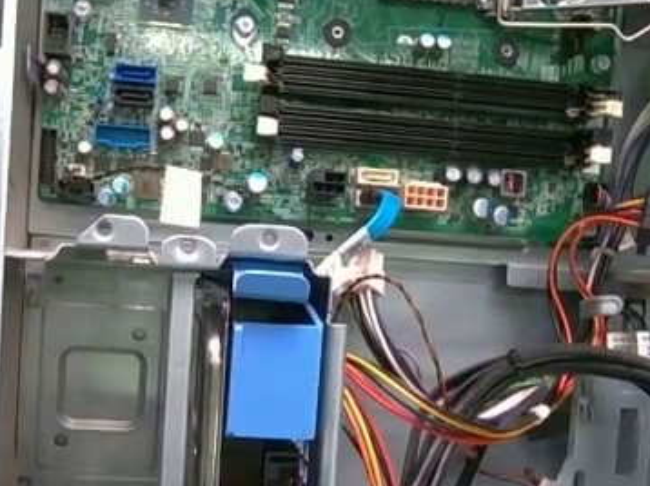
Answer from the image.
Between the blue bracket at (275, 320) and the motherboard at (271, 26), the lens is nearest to the blue bracket.
